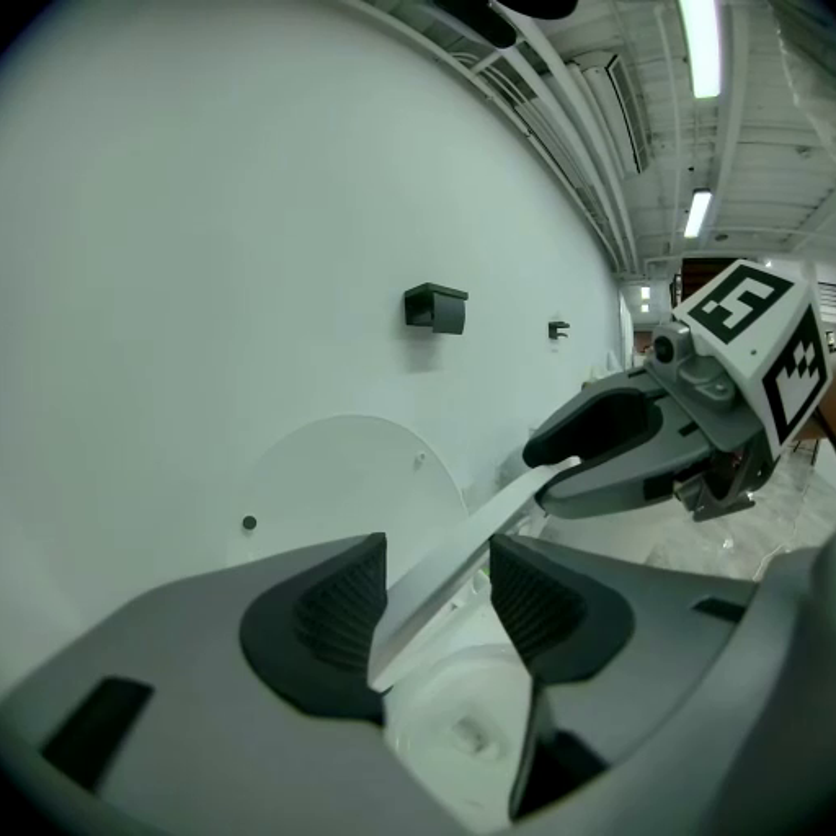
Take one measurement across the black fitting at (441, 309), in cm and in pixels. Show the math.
Physical size ~ 18.3 cm
Opposite edges: (404, 300), (464, 315)
Size in the image = sqrt((464 - 404)**2 + (315 - 300)**2) = 62 px
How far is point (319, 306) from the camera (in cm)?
51.8
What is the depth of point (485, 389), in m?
1.009
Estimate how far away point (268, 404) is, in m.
0.465
